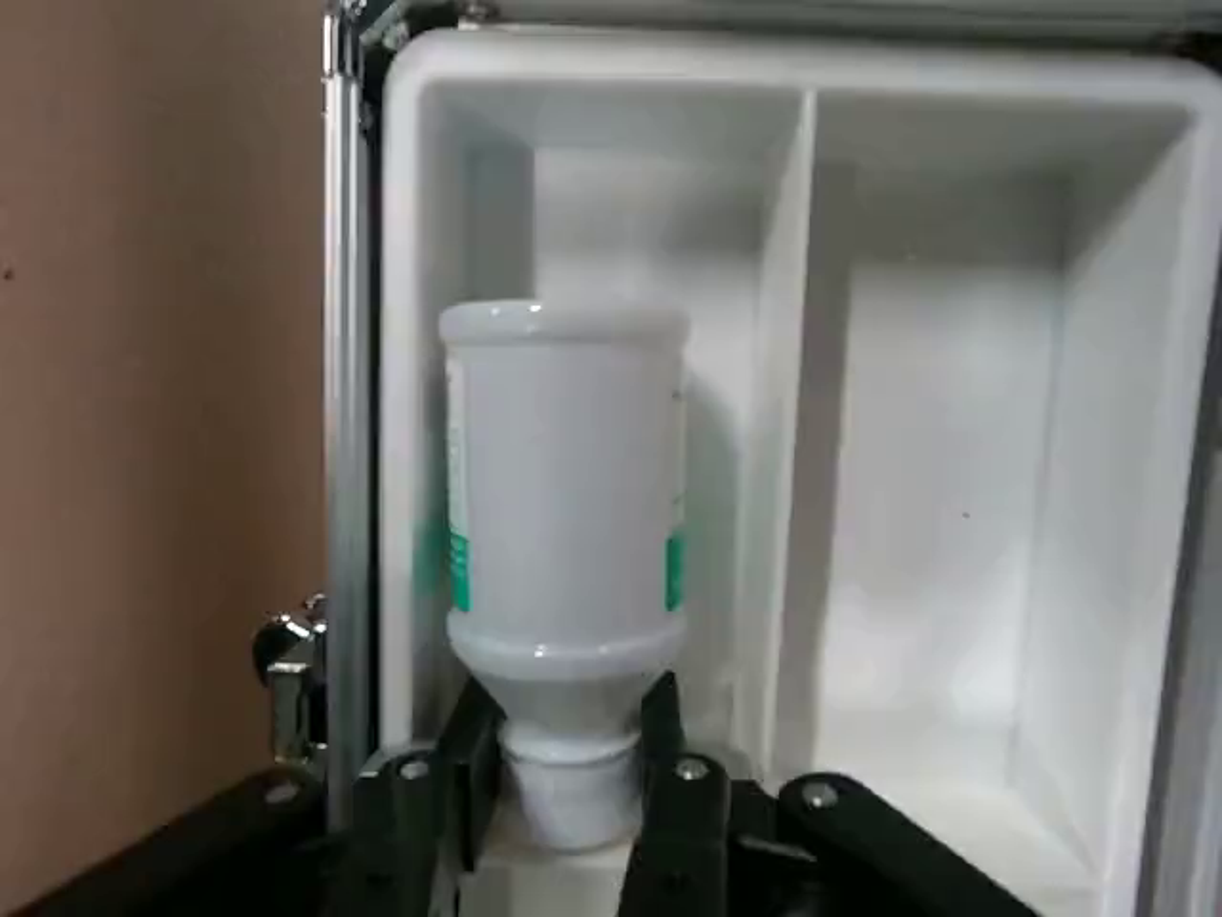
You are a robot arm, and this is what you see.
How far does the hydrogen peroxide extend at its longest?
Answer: Estimated 9.4 cm.
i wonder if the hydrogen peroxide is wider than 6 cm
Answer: no
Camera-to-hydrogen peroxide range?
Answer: The depth is 11.9 cm.
